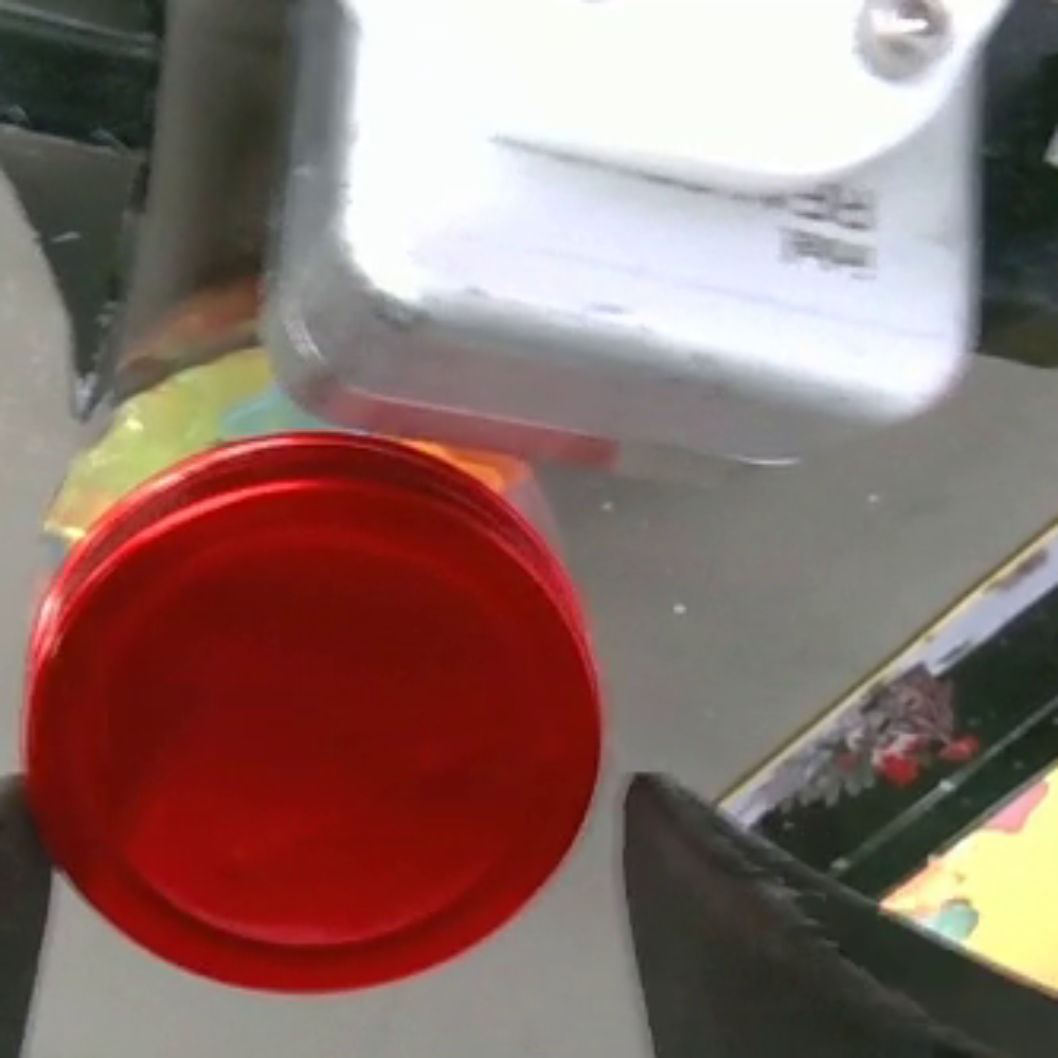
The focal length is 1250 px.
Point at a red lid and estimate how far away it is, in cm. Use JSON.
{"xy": [316, 725], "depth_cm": 13.2}
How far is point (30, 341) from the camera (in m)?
0.24
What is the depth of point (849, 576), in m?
0.27
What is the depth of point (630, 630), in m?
0.27
